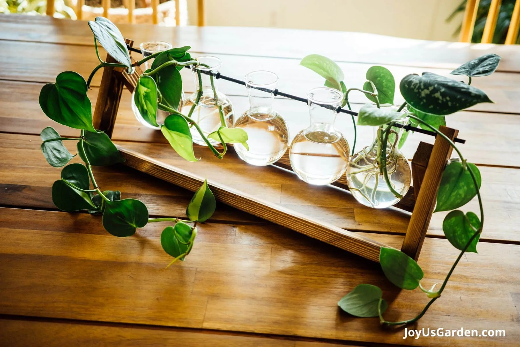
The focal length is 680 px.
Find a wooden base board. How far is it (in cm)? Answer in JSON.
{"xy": [257, 206], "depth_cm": 74.4}
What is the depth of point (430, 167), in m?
0.65
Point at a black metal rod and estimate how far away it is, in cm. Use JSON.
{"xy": [306, 100], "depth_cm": 70.1}
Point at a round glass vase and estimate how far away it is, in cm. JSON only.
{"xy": [320, 141], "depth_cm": 68.7}
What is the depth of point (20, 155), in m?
0.86
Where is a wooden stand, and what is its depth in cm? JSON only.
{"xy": [280, 214], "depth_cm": 73.0}
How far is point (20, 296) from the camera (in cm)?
65.7
